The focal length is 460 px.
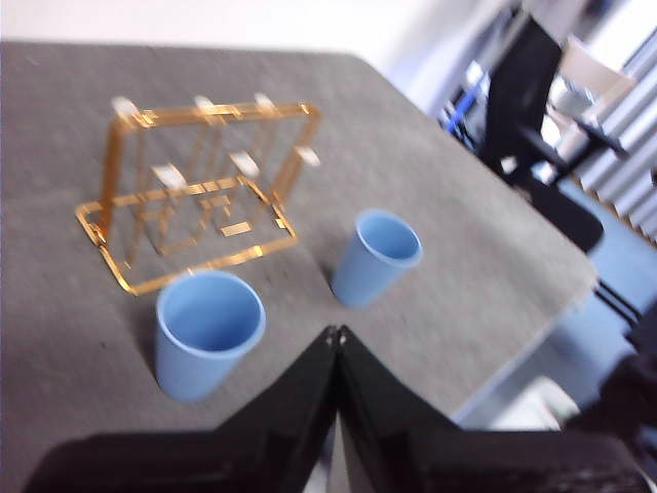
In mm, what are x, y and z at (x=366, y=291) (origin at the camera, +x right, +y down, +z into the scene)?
(37, 54, 564)

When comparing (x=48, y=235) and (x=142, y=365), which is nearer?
(x=142, y=365)

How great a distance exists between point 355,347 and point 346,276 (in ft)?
1.473

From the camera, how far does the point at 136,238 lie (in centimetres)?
50.1

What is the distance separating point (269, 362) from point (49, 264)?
0.237 metres

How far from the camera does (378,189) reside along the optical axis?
78.6cm

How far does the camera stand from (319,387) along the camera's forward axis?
0.319ft

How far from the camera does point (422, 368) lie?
22.22 inches

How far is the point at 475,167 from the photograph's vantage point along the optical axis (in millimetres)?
993

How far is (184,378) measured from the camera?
38.6 cm

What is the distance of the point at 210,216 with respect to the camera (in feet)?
1.934

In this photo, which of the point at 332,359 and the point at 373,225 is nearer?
the point at 332,359

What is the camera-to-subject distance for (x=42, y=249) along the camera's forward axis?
0.467 meters

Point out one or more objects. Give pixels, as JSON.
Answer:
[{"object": "black chair", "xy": [523, 91]}]

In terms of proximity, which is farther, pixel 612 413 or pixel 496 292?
pixel 496 292

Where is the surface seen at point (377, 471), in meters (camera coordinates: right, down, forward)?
(0.007, 0.036, 0.076)

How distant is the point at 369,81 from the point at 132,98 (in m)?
0.556

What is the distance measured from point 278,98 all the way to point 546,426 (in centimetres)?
66.8
